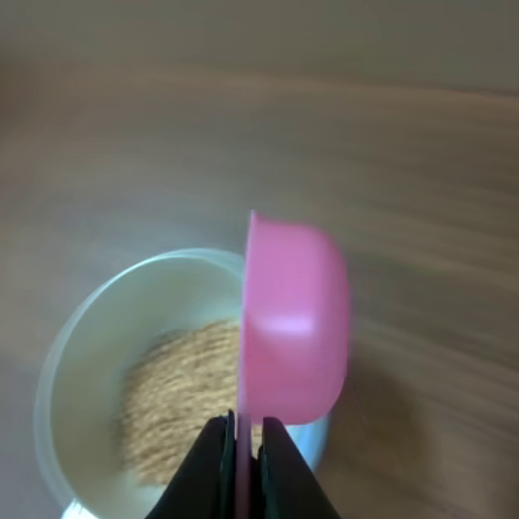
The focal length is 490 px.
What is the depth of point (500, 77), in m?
0.404
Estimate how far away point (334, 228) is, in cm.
40.9
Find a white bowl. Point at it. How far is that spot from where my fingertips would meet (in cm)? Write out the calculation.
Where the fingertips would meet: at (245, 440), depth ≈ 9.5 cm
White bowl: at (177, 292), depth ≈ 34.7 cm
Forward = object depth - fingertip depth = 34.7 - 9.5 = 25.2 cm
Right of the fingertips ≈ -4.9 cm
Down from the fingertips ≈ -1.4 cm
Straight-line distance = sqrt(forward^2 + right^2 + down^2) = sqrt(25.2^2 + (-4.9)^2 + (-1.4)^2) = 25.7 cm
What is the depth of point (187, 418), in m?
0.327
